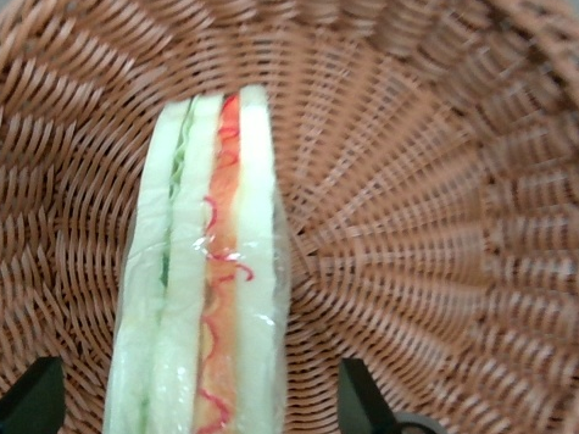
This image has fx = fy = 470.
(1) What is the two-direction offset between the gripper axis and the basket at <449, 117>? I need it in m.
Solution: 0.109 metres to the right / 0.087 metres up
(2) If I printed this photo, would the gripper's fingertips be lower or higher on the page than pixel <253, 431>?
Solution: higher
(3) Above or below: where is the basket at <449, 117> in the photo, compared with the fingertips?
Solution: above
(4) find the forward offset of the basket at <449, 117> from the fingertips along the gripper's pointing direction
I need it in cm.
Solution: 6.8 centimetres
